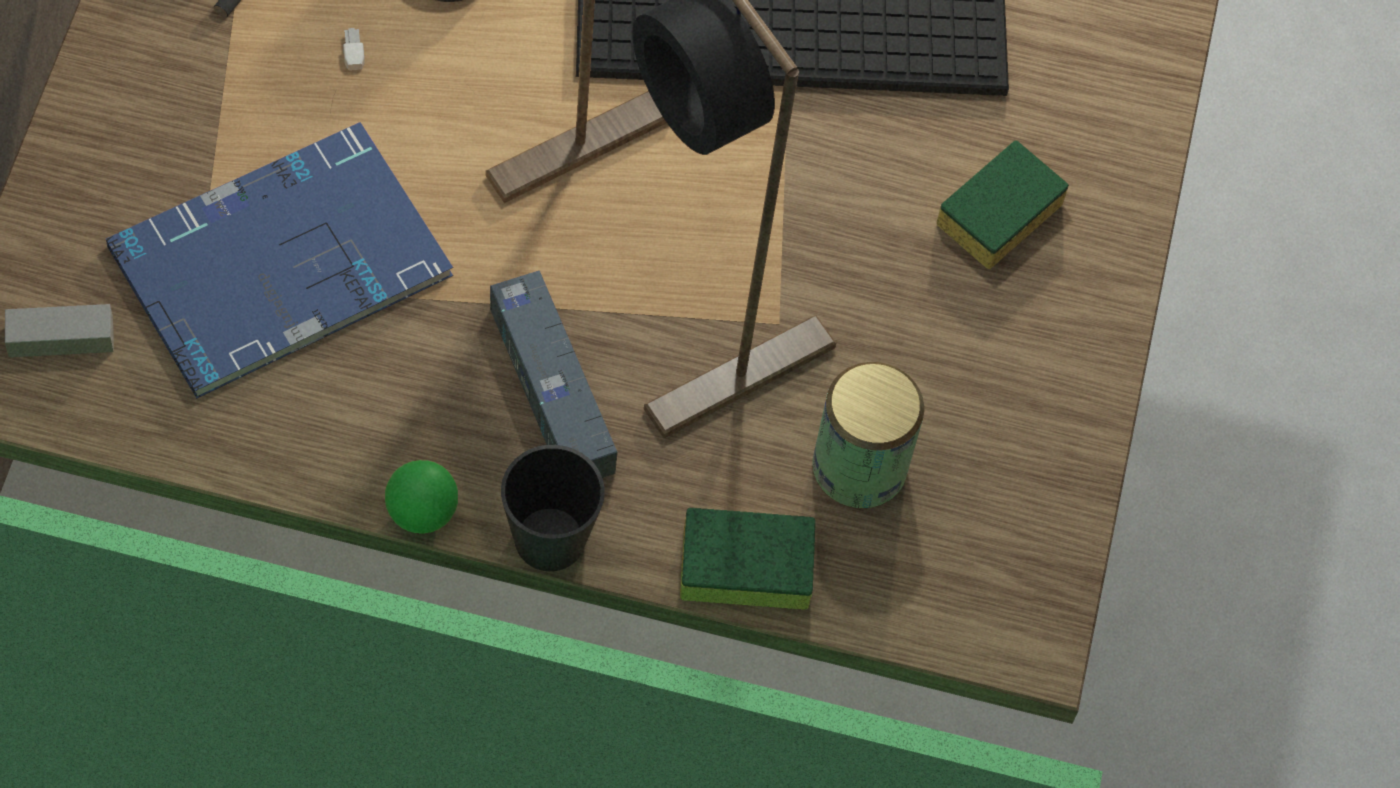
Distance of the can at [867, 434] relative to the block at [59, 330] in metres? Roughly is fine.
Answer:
0.6 m
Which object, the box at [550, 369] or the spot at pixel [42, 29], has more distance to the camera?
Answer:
the spot at pixel [42, 29]
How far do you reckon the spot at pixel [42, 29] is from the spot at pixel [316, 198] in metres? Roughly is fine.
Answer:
0.5 m
